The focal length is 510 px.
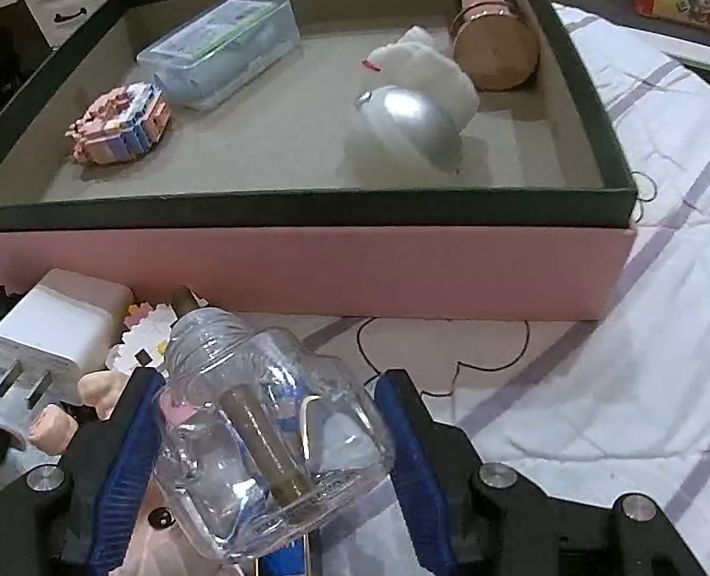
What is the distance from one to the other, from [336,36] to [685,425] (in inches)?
11.28

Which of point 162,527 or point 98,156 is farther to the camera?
point 98,156

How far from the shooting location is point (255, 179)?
226 mm

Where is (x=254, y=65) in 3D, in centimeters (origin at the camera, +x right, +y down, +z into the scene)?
(-5.6, -13.1, 27.4)

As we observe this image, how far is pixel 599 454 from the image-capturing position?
139mm

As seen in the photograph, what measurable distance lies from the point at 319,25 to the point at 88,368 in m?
0.263

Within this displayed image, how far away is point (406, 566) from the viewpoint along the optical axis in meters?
0.130

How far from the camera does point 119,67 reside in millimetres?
306

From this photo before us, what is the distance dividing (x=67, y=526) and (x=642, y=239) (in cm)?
20.6

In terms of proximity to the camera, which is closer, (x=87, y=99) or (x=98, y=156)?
(x=98, y=156)

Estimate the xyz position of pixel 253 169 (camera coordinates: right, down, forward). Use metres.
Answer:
(-0.047, -0.055, 0.230)

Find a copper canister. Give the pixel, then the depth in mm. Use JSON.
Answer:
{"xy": [496, 41], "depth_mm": 220}

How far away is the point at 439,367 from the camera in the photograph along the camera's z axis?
166 millimetres

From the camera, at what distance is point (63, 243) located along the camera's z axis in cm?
16.7

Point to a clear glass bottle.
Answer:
(277, 432)

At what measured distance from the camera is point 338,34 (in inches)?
11.76

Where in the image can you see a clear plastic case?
(220,53)

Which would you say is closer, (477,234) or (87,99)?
(477,234)

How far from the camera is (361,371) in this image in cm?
16.9

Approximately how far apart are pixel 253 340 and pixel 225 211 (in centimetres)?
4.8

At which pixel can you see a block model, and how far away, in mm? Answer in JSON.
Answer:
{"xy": [119, 123], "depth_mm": 234}
